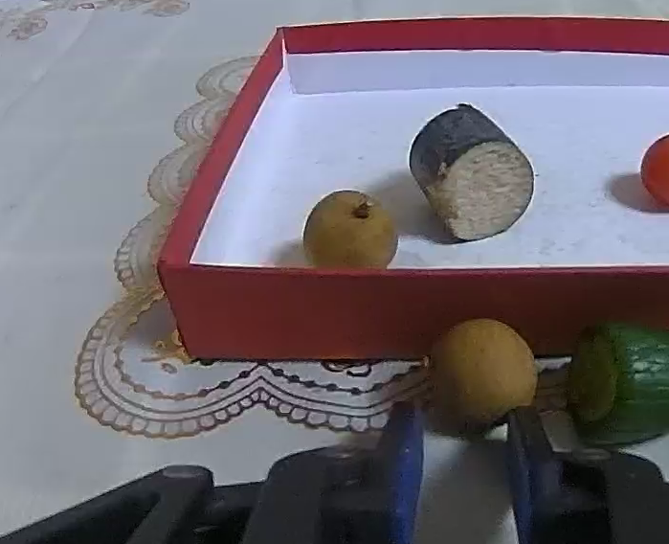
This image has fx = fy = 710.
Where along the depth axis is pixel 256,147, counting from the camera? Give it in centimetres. 27.3 centimetres
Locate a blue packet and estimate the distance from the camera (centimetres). Can't see any blue packet
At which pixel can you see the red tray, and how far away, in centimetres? 621,303, 16.4 centimetres
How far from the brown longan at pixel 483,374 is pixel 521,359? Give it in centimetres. 1.0 centimetres
